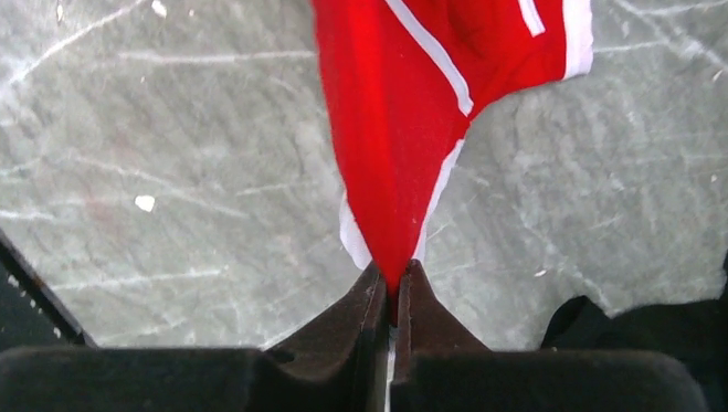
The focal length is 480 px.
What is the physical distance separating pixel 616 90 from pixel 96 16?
31.0 centimetres

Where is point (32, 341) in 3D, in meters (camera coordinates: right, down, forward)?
(-0.195, 0.080, 0.303)

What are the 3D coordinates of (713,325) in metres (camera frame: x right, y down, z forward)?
(0.274, 0.094, 0.347)

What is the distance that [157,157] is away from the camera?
282 mm

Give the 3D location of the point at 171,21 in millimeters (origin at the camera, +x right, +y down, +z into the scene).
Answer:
(-100, -97, 262)

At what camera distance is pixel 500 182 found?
31.5 cm

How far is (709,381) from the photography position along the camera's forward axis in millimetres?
328

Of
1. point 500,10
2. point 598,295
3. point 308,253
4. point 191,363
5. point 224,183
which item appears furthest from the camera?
point 598,295

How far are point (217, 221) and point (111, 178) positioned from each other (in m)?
0.060

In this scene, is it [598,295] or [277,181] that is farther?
[598,295]

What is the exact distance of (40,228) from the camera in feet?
0.936

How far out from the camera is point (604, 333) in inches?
12.84

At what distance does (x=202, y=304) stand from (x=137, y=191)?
7.9cm

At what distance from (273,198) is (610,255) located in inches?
9.81

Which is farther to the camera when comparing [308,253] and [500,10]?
[308,253]

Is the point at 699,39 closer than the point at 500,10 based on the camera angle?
No

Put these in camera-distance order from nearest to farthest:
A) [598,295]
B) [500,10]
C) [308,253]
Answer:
[500,10]
[308,253]
[598,295]

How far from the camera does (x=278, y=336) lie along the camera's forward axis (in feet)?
1.070

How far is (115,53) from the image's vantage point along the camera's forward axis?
263mm

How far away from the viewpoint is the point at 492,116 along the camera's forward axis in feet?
0.986

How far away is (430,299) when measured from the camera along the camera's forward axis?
4.10 inches

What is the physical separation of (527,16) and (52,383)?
29.1 centimetres

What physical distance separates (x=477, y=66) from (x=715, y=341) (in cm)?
28.2
